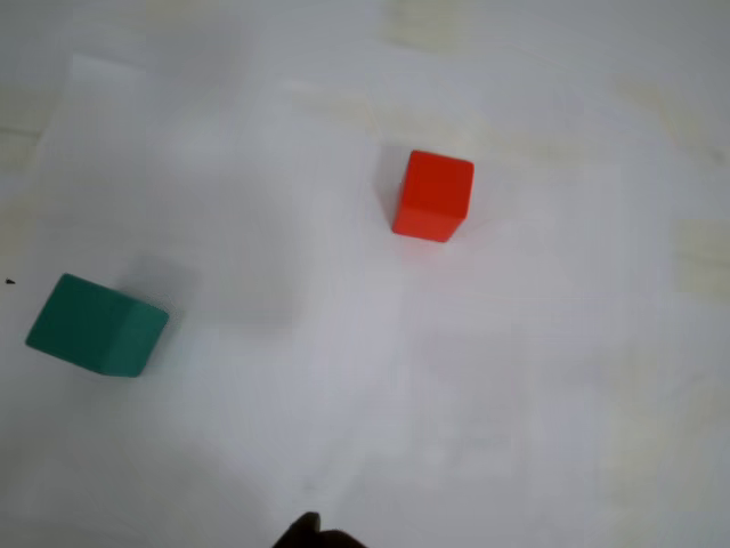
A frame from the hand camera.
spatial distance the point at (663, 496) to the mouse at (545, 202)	no mouse in this image
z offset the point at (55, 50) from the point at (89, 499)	44 mm
